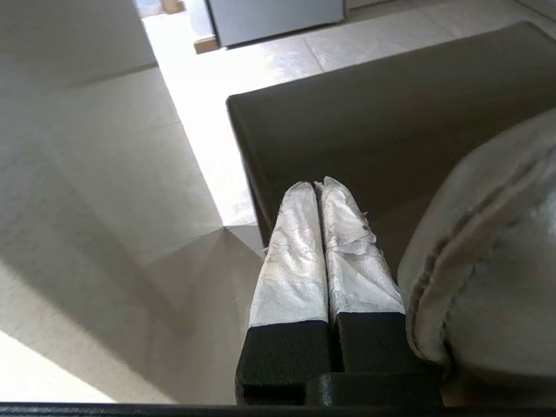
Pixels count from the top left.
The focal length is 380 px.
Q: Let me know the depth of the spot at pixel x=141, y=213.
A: 17.1 in
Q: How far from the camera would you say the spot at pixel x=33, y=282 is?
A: 8.6 in
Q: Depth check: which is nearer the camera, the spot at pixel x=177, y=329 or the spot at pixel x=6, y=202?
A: the spot at pixel x=6, y=202
